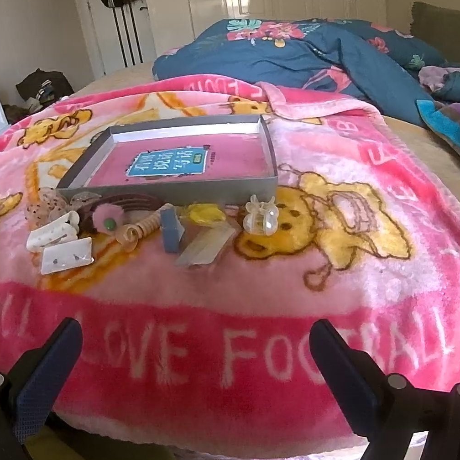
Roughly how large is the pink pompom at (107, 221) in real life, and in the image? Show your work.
Actual span: about 3.4 cm
Edge pixels: (104, 233), (112, 204)
Span in the image = sqrt((112 - 104)^2 + (233 - 204)^2) = 30 px
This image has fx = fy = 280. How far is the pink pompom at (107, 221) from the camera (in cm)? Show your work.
Distance from the camera = focal length * actual span / span in the image = 280 * 3.4 / 30 = 31.7 cm
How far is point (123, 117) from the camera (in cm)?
64.5
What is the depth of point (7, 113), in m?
1.392
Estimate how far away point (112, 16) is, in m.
2.400
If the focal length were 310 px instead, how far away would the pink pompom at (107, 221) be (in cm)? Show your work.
Distance from the camera = focal length * actual span / span in the image = 310 * 3.4 / 30 = 35.1 cm
